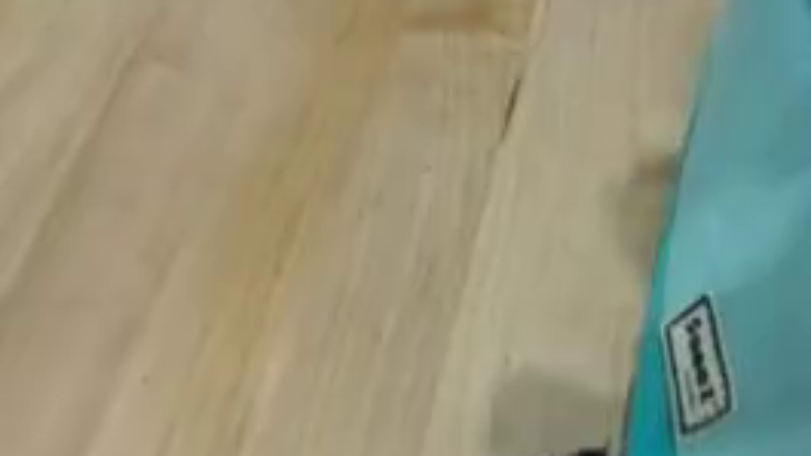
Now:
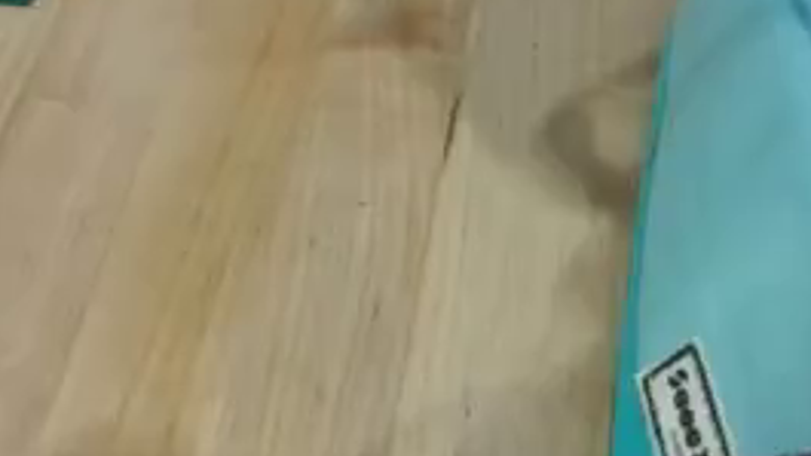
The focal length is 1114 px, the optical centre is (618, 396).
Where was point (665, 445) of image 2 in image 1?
[679, 381]
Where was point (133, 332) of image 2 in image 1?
[217, 269]
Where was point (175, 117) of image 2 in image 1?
[265, 84]
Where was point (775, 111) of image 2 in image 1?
[788, 97]
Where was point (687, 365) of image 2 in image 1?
[701, 314]
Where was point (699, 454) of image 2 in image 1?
[706, 391]
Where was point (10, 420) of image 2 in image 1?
[107, 339]
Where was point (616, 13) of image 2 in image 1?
[668, 10]
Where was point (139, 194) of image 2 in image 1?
[229, 150]
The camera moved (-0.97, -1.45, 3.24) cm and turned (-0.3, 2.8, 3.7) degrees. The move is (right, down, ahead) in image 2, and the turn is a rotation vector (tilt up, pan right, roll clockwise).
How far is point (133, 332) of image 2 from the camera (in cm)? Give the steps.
Match in image 1: (217, 269)
Lens distortion: small
Corrected for the turn = (217, 269) rotated by (0.3, -2.8, -3.7) degrees = (146, 289)
Shift in y = 289 - 332 = -43 px
Pixels from centre = 289 - 396 = -107 px
Depth = (focal length * move down - pixels from centre * move ahead) / shift = (1114 * (-1.45) - (-107) * 3.24) / (-43) = (-1615.3 - (-346.68)) / (-43) = -1268.62 / (-43) = 29.5 cm
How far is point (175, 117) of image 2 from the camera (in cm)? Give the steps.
Match in image 1: (265, 84)
Lens distortion: small
Corrected for the turn = (265, 84) rotated by (0.3, -2.8, -3.7) degrees = (183, 98)
Shift in y = 98 - 117 = -19 px
Pixels from centre = 98 - 396 = -298 px
Depth = (focal length * move down - pixels from centre * move ahead) / shift = (1114 * (-1.45) - (-298) * 3.24) / (-19) = (-1615.3 - (-965.52)) / (-19) = -649.78 / (-19) = 34.2 cm
